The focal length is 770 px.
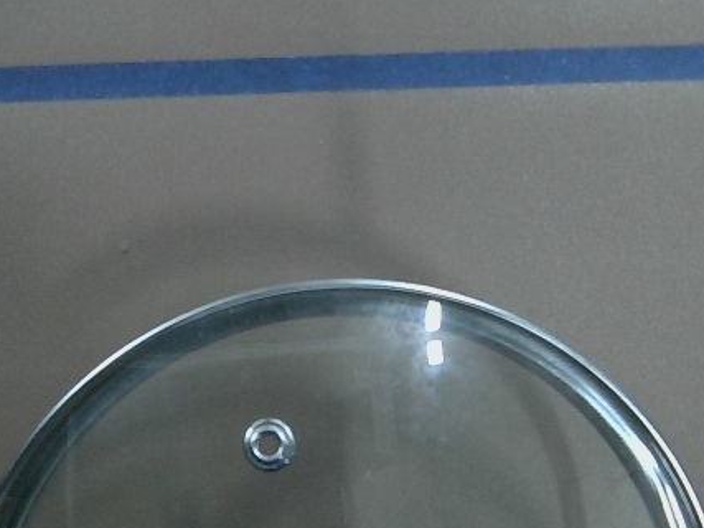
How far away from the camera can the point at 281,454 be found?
200 mm

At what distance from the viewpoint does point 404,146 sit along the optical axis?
215 millimetres

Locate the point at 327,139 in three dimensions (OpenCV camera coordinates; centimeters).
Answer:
(-0.7, -3.4, 21.3)

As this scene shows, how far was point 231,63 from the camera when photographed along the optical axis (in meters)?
0.212

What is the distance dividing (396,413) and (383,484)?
0.019 m

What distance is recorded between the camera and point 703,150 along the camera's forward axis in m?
0.222

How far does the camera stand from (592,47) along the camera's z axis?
221 mm

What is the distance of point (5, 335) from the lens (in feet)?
0.666

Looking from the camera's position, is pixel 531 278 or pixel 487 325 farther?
pixel 531 278

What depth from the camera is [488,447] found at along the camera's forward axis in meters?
0.203

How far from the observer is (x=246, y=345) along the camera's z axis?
20.0 cm

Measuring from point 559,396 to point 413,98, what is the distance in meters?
0.090

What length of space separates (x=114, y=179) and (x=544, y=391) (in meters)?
0.129

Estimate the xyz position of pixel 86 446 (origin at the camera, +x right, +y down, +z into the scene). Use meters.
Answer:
(-0.069, 0.047, 0.194)

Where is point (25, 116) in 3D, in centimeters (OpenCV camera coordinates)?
(-8.9, -4.0, 20.7)

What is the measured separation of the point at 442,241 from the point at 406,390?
42 mm

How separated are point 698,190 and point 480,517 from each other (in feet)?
0.357

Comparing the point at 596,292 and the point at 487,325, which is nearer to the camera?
the point at 487,325

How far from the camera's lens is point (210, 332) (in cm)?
19.6

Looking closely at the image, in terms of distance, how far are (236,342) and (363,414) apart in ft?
0.127
